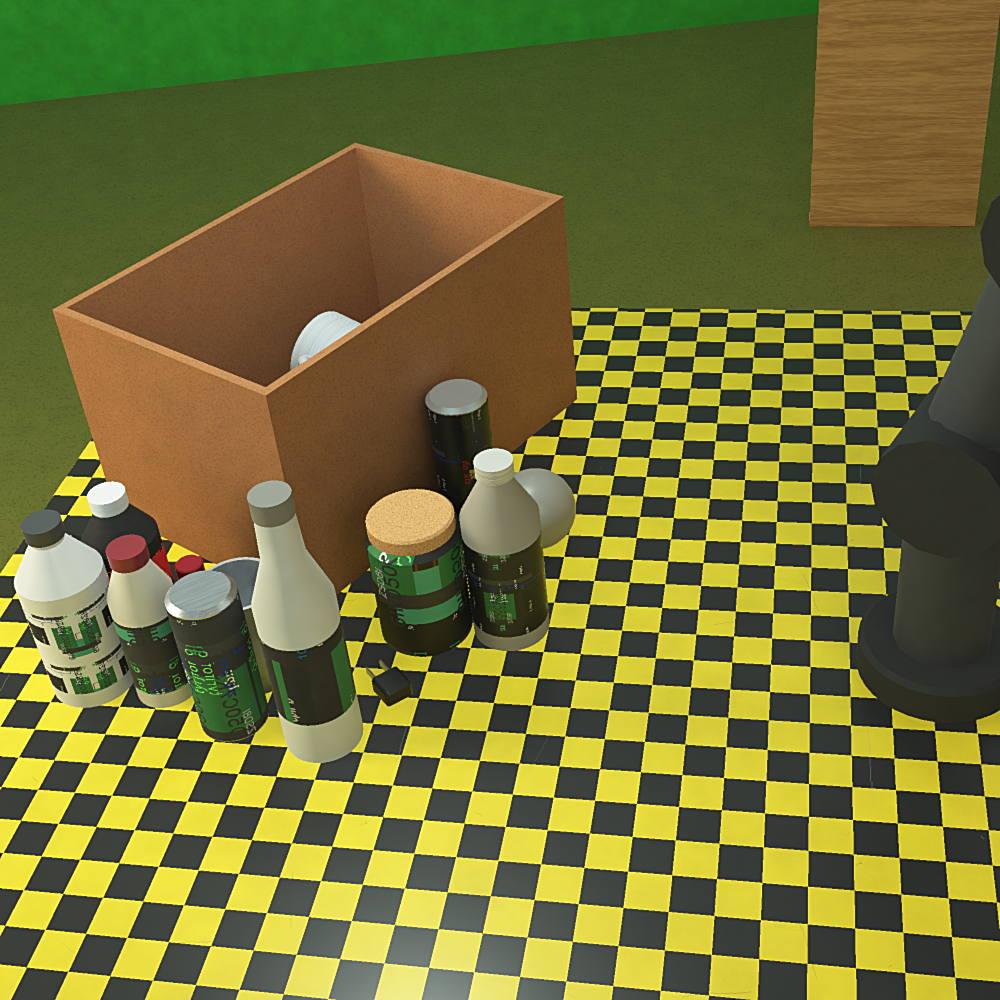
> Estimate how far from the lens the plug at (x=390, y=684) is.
1.13 metres.
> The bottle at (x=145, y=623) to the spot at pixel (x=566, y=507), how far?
0.36 metres.
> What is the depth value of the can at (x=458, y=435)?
1.23 metres.
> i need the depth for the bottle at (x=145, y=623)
1.10 metres.
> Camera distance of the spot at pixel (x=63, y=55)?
3.97 metres.
